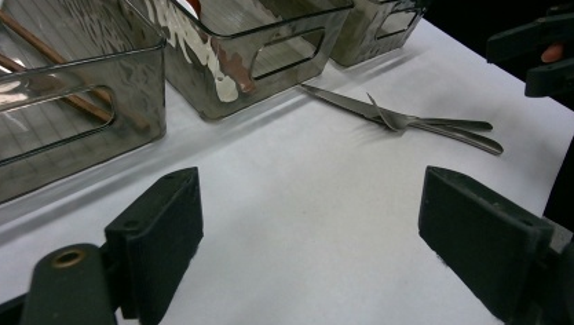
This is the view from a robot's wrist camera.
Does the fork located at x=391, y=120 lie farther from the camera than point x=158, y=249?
yes
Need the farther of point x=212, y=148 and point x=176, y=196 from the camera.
point x=212, y=148
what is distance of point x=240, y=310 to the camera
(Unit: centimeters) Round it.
about 16 cm
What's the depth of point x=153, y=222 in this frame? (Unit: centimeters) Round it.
about 7 cm
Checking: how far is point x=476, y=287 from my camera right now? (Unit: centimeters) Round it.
about 8 cm
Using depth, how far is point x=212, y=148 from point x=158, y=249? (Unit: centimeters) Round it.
about 16 cm
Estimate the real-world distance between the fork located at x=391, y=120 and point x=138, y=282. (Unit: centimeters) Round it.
about 27 cm
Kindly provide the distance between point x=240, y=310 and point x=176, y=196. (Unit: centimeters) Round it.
about 11 cm
